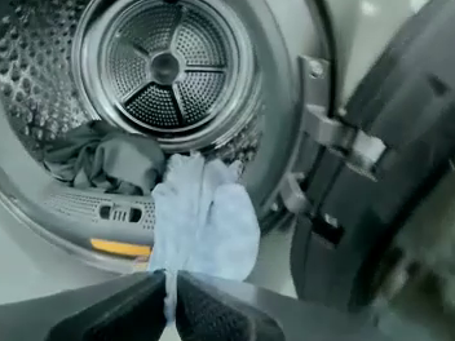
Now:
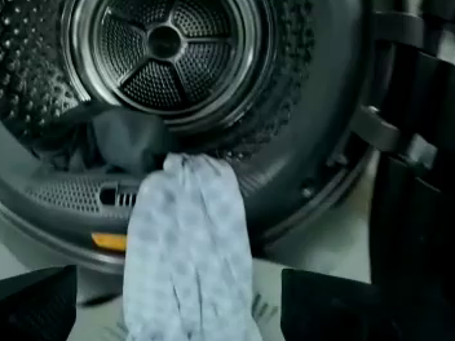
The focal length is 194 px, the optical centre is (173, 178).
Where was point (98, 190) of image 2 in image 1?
[98, 206]
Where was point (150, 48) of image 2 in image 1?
[152, 72]
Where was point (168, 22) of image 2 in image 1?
[170, 50]
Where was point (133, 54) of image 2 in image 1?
[137, 77]
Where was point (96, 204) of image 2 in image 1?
[95, 217]
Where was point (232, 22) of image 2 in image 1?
[228, 54]
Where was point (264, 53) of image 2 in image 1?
[253, 89]
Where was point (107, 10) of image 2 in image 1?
[116, 34]
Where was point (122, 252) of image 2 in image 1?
[112, 254]
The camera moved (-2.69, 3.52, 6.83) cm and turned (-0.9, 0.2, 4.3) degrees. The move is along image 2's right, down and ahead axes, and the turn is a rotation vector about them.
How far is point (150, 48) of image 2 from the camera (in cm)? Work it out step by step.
Match in image 1: (152, 72)
Lens distortion: too large to triangulate
Depth by eye ~ 48.8 cm
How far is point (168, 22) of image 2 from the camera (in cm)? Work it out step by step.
Match in image 1: (170, 50)
Lens distortion: too large to triangulate
Depth by eye ~ 44.1 cm
